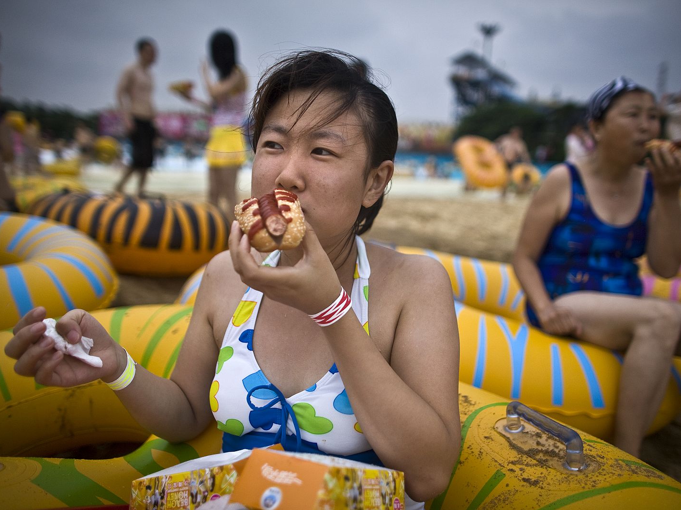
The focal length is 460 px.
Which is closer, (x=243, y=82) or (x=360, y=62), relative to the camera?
(x=360, y=62)

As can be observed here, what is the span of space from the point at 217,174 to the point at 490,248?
3771 mm

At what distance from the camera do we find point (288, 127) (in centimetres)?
113

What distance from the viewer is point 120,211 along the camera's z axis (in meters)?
4.37

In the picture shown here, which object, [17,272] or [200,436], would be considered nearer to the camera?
[200,436]

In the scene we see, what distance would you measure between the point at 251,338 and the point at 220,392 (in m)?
0.15

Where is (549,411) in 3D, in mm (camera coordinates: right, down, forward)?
(934, 701, 1999)

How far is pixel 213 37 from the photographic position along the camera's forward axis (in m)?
5.03

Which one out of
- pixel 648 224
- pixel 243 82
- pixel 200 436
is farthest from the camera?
pixel 243 82

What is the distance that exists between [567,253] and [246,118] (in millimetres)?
1838

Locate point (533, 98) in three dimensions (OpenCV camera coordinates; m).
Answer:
(15.24, -12.36, 35.42)

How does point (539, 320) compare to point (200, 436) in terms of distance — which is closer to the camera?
point (200, 436)

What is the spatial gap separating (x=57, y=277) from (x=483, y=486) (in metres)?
2.38

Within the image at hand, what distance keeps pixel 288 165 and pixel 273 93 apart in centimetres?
26

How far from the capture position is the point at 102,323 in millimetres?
1944

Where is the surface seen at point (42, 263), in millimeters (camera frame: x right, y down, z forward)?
(-1643, 47, 2578)

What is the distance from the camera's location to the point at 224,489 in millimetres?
948

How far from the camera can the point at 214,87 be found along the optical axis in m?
5.22

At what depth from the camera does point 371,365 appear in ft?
3.20

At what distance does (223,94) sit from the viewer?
17.1 ft

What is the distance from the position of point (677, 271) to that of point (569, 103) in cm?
2732

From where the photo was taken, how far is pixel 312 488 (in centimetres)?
83

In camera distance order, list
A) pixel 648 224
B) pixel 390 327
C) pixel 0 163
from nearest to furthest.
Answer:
pixel 390 327
pixel 648 224
pixel 0 163
